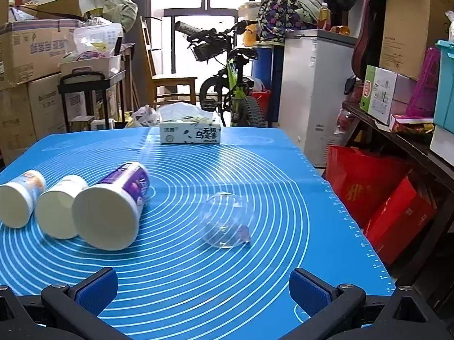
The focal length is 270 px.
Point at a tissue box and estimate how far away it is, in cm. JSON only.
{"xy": [175, 131], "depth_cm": 55.5}
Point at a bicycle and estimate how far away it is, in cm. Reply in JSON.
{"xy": [207, 44], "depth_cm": 135.3}
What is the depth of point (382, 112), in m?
0.818
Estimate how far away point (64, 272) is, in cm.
26.4
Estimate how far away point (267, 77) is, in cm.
196.1
